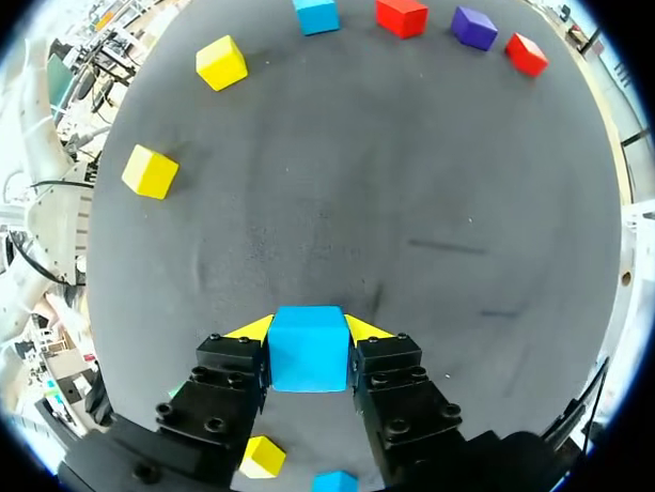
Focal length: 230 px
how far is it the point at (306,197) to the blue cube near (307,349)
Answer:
8.0 centimeters
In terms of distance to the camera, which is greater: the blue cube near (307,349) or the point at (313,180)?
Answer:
the point at (313,180)
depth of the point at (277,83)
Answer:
12.7 centimeters
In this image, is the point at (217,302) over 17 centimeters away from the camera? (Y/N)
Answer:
N
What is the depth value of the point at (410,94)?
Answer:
11.5 centimeters
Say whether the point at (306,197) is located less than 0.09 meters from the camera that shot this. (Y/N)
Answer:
N
